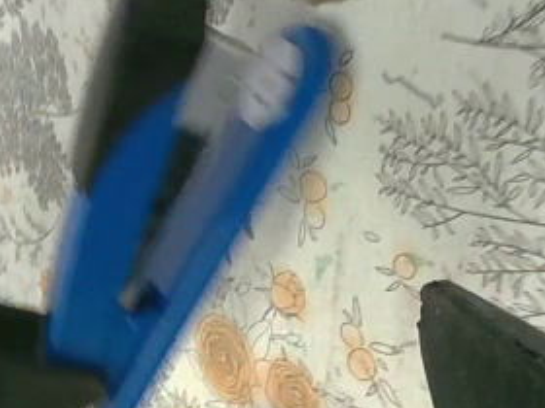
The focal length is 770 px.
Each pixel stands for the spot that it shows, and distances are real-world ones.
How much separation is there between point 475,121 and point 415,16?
3.4cm

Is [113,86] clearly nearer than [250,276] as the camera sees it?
Yes

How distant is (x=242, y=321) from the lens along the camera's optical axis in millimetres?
301

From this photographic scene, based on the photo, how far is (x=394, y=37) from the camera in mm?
219

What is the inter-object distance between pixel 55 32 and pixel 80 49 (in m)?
0.027

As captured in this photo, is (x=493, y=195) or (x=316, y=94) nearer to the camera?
(x=493, y=195)

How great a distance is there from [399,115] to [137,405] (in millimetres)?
127

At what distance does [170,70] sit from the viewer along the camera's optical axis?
200 millimetres

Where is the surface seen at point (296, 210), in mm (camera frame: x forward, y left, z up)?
(264, -8, -2)

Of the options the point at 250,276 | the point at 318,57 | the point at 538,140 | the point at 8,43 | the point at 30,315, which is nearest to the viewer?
the point at 538,140

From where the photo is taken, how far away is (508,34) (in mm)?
192

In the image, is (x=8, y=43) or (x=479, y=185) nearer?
(x=479, y=185)

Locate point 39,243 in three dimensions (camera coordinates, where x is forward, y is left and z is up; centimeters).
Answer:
(44.6, 13.9, -2.4)

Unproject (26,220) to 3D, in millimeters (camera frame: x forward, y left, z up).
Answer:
(455, 150, -10)

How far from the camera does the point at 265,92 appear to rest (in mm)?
230

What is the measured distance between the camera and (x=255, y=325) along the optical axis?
0.295m

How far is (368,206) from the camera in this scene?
0.239 metres

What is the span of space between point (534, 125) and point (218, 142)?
92mm

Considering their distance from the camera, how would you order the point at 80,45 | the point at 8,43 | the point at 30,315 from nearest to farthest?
the point at 30,315
the point at 80,45
the point at 8,43

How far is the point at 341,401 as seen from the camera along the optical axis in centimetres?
26.5

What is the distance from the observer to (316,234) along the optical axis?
260mm

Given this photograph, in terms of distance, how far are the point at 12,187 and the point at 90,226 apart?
264 mm

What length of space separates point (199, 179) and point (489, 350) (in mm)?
138
